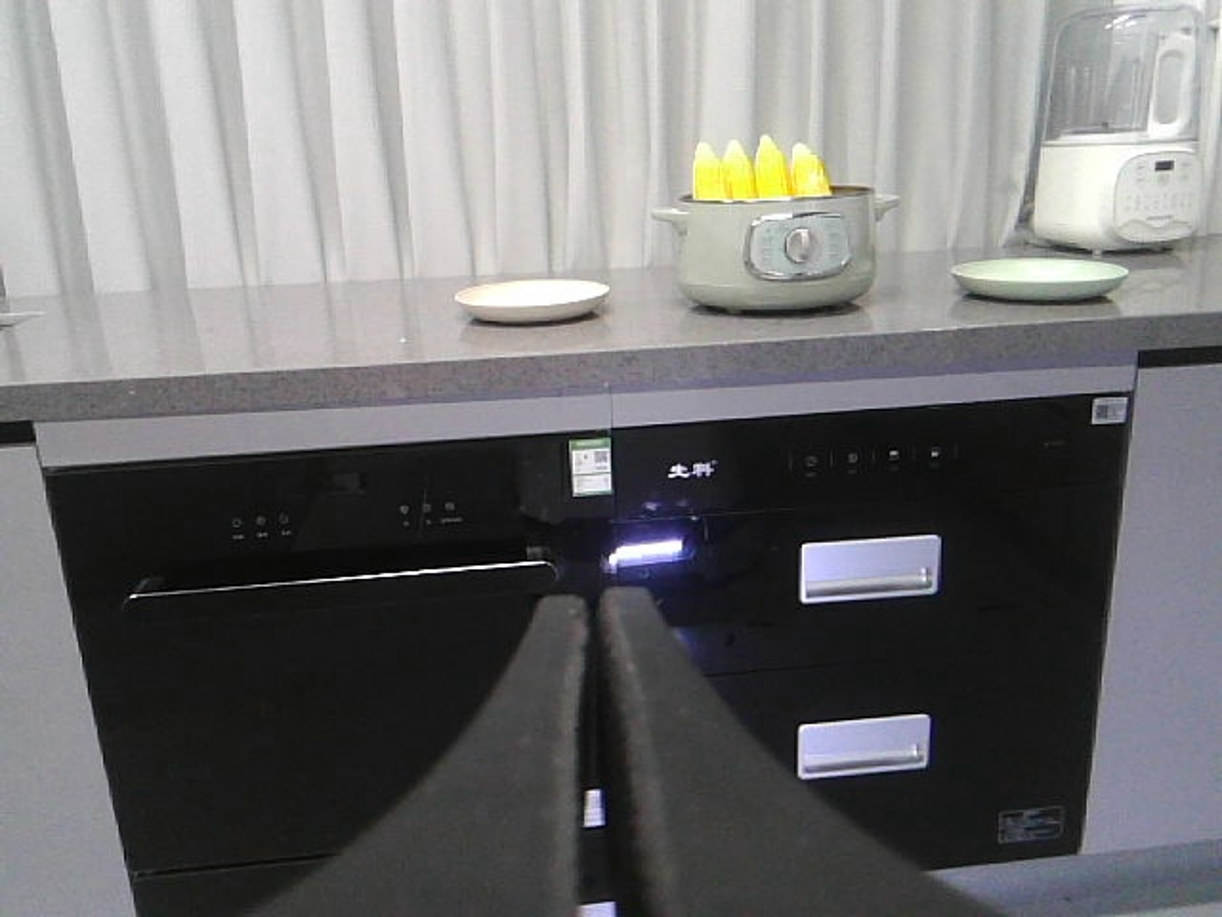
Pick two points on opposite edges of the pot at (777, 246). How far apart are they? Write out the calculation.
Physical span ≈ 12.2 cm
Edge pixels: (774, 199), (781, 308)
Span in pixels = √((781 - 774)² + (308 - 199)²) = 109 px
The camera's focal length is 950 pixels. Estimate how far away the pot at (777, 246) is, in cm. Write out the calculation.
Distance from the camera = focal length × physical span / span in pixels = 950 × 12.2 / 109 = 106.3 cm
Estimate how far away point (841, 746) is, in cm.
116.9
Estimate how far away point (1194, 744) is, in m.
1.21
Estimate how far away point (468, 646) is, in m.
1.08
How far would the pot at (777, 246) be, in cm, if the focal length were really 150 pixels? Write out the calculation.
Distance from the camera = focal length × physical span / span in pixels = 150 × 12.2 / 109 = 16.8 cm
